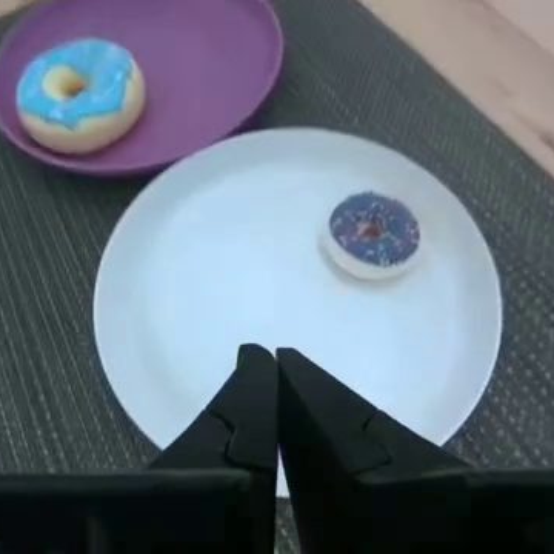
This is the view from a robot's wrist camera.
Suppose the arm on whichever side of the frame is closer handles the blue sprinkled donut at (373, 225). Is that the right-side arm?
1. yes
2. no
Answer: 1
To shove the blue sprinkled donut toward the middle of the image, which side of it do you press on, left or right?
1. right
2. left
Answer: 1
